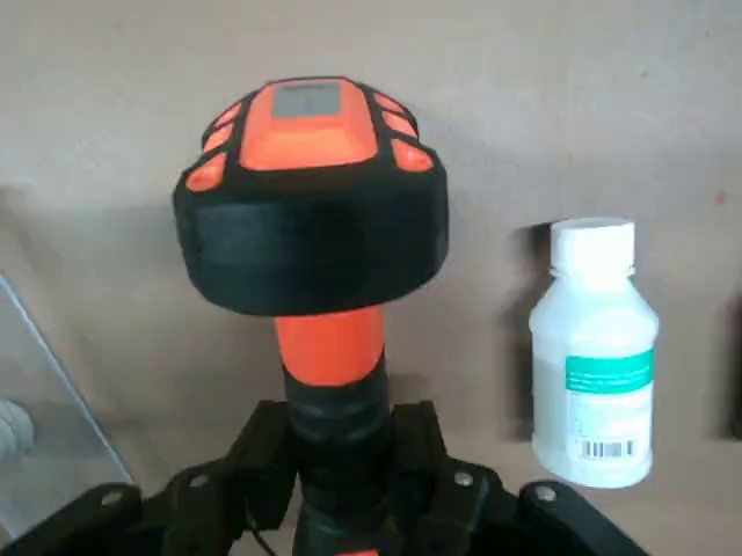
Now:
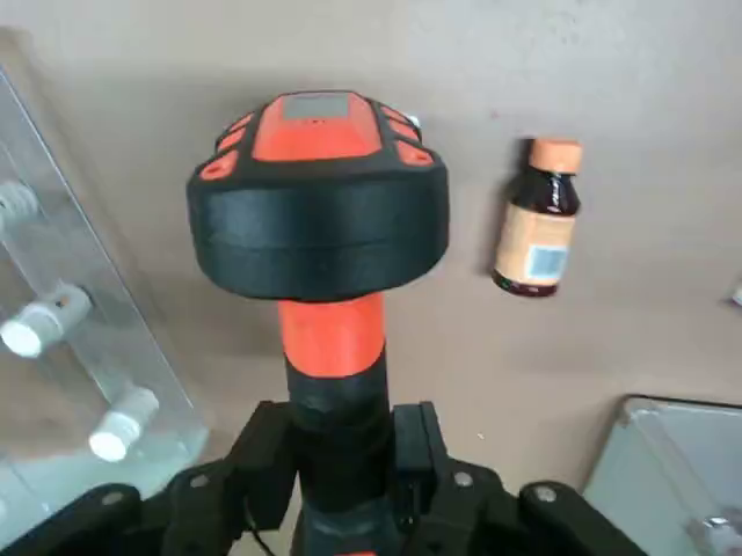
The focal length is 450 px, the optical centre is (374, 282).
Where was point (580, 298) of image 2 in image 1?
out of view
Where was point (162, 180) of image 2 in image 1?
[217, 368]
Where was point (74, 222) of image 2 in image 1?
[87, 447]
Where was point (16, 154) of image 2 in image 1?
[3, 362]
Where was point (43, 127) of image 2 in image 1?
[41, 318]
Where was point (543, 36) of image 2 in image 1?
out of view
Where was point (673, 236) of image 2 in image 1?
out of view
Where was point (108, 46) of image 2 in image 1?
[134, 192]
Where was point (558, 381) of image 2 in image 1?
out of view
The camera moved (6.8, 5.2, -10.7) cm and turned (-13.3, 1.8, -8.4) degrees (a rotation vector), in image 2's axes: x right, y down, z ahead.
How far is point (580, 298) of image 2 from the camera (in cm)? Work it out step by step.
Same point in image 1: out of view, so can't triangulate
Depth ≈ 34.4 cm
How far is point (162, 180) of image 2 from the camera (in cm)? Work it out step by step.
Same point in image 1: (217, 368)
Lens distortion: small
Corrected for the turn = (217, 368) rotated by (13.3, -1.8, 8.4) degrees = (200, 238)
Parallax in y = 238 − 180 = 58 px
Pixels from centre = 238 − 282 = -44 px
Depth = (focal length × move down − pixels from centre × move ahead) / parallax = (450 × 5.2 − (-44) × (-10.7)) / 58 = (2340 − 470.8) / 58 = 1869.2 / 58 = 32.2 cm
